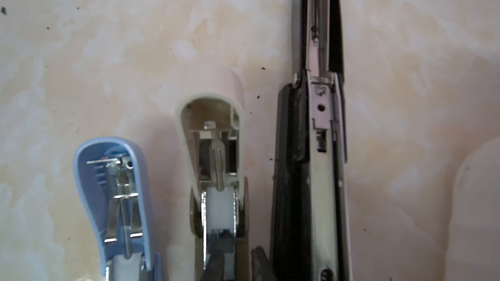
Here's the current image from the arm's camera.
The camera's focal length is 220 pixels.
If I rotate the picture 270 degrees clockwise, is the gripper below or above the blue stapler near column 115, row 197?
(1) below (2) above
2
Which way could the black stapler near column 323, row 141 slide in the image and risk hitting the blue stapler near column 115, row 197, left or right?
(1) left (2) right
1
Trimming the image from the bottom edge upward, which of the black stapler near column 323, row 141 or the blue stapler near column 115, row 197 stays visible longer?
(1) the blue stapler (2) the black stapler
2
